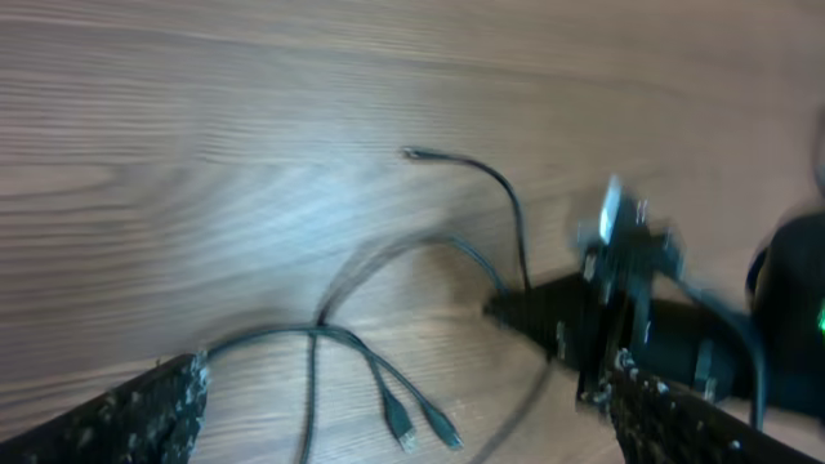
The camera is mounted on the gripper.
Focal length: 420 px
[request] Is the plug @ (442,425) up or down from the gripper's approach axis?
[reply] You'd move down.
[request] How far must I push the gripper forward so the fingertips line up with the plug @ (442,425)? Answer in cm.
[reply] Roughly 16.9 cm ahead of the tips.
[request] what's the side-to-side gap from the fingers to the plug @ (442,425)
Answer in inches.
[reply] Maybe 1.0 in to the right.
